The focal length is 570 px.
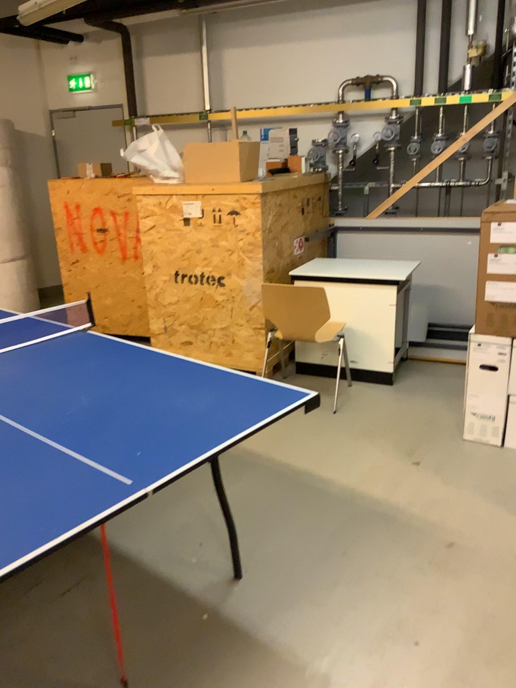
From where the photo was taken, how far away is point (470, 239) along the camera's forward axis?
4.62 meters

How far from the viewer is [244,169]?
406 centimetres

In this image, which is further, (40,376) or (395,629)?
(40,376)

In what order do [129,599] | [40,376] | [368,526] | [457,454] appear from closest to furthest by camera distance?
[129,599] < [40,376] < [368,526] < [457,454]

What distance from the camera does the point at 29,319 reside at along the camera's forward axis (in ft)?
9.43

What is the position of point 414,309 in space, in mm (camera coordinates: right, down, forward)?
(1297, -226, 4711)

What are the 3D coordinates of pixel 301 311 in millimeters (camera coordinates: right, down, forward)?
(266, -149, 3438)

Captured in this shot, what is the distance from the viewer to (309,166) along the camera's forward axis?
4.74 meters

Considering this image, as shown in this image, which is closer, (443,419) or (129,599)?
(129,599)

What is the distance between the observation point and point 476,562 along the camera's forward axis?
7.23 ft

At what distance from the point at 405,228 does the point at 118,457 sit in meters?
3.82

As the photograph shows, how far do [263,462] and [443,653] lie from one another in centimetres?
136

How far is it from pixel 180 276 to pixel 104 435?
250cm

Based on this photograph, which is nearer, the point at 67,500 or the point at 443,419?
the point at 67,500

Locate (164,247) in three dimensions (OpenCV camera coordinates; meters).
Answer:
(-0.67, -0.64, 4.10)

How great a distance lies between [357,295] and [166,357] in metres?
1.86

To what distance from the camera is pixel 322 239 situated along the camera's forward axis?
15.3 feet

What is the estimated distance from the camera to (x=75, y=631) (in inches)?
76.7

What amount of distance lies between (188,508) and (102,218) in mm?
3004

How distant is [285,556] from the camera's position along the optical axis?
7.52 feet

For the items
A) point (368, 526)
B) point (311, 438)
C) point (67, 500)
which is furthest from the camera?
point (311, 438)

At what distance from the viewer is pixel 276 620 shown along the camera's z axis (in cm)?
197

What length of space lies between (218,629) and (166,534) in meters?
0.58
